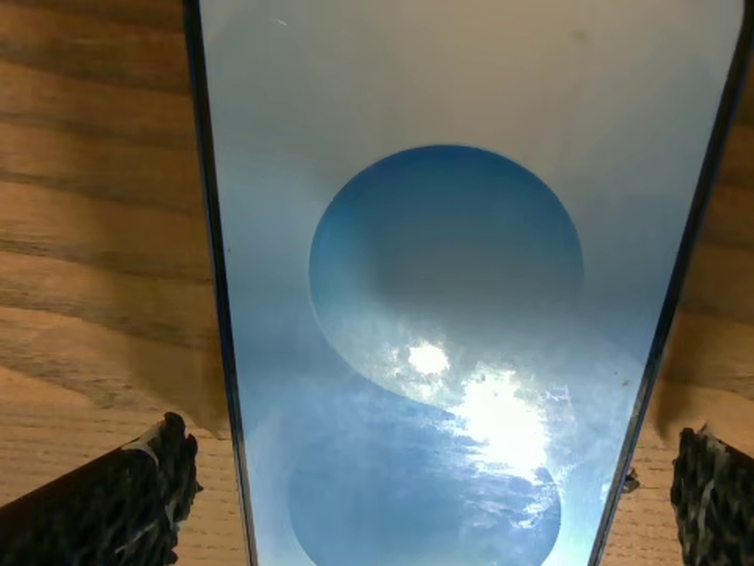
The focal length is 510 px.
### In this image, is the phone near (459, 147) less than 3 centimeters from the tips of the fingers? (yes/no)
No

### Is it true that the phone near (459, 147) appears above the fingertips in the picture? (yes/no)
Yes

